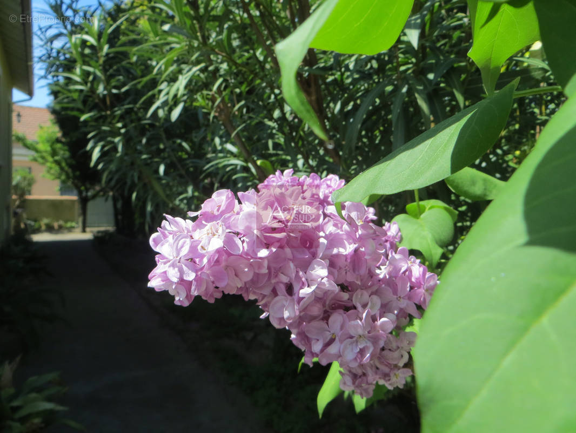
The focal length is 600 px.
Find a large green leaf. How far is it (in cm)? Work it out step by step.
Position in the image: (434, 152)
Endpoints: (336, 202), (510, 106)
Apparent size = sqrt((510 - 336)**2 + (202 - 106)**2) = 199 px
Actual size ~ 8.7 cm
Depth = focal length * actual size / apparent size = 600 * 8.7 / 199 = 26.2 cm
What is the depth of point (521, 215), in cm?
25.4
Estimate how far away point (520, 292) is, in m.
0.253
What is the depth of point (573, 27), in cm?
26.0
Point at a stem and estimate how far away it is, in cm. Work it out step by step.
Position in the image: (537, 91)
Endpoints: (514, 94), (561, 87)
Apparent size = sqrt((561 - 514)**2 + (94 - 87)**2) = 48 px
Actual size ~ 2.1 cm
Depth = focal length * actual size / apparent size = 600 * 2.1 / 48 = 26.2 cm
